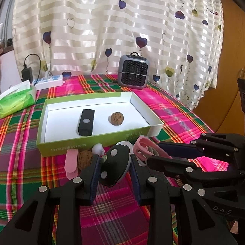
How wide is the walnut located at column 116, row 118, for grasping purposes?
A: 0.062 m
B: 0.126 m
C: 0.030 m
C: 0.030 m

Can you estimate how far the grey heater located at column 134, row 72 is from the green tissue pack located at column 16, row 99?
A: 1.136 m
B: 0.415 m
C: 1.880 m
D: 0.687 m
B: 0.415 m

From the camera, how far is the white power strip located at column 48, row 82?
A: 0.082 m
B: 0.136 m
C: 0.371 m
D: 0.224 m
C: 0.371 m

Distance of the green tissue pack located at column 16, row 99 from the lens?
A: 0.243 m
B: 0.400 m
A: 0.243 m

